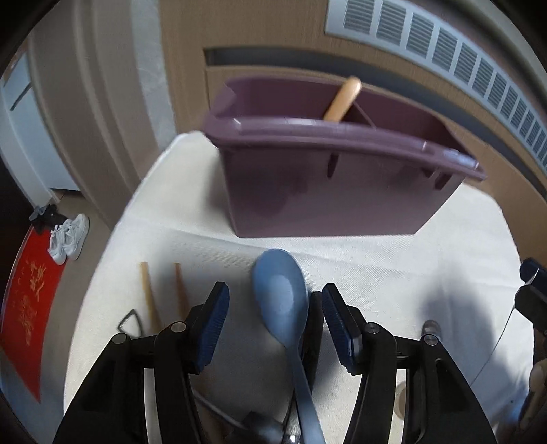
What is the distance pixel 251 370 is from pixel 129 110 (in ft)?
0.84

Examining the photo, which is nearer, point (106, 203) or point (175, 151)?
point (175, 151)

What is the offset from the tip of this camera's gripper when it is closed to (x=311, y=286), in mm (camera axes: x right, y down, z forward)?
(27, 5, 17)

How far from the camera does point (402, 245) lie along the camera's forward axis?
0.17m

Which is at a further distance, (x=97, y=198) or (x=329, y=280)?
(x=97, y=198)

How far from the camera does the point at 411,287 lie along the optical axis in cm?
14.8

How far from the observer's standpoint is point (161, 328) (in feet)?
0.39

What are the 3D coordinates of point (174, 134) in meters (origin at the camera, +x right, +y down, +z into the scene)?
(-0.150, -0.146, 0.268)

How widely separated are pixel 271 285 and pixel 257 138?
0.09 m

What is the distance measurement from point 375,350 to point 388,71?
0.890 feet

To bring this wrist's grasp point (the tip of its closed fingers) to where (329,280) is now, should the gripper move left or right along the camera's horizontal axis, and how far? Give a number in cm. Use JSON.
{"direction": "right", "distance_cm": 4.1}

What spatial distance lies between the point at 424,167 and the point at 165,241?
0.636 ft

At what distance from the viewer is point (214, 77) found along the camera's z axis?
0.21 metres

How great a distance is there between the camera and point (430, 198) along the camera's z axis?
13.1 cm

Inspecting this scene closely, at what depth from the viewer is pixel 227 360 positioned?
114 mm

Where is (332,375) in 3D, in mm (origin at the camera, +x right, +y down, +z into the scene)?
(38, 95, 111)

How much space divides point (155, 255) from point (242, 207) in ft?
0.28

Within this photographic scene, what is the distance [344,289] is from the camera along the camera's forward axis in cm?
14.7

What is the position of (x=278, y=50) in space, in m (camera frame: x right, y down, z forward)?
(0.004, -0.207, 0.175)

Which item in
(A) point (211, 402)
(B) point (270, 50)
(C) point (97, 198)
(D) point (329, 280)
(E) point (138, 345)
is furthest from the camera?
(C) point (97, 198)

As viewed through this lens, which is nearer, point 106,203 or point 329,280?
point 329,280

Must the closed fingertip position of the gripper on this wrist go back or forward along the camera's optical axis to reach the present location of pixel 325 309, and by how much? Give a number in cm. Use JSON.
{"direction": "back", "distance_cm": 2.4}

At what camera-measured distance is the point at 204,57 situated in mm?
183

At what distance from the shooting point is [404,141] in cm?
8.4

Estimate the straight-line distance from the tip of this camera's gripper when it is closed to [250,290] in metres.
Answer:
0.02

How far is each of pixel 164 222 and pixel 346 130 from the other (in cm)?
15.8

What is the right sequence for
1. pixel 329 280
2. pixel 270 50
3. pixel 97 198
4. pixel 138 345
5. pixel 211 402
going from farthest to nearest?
1. pixel 97 198
2. pixel 270 50
3. pixel 329 280
4. pixel 211 402
5. pixel 138 345
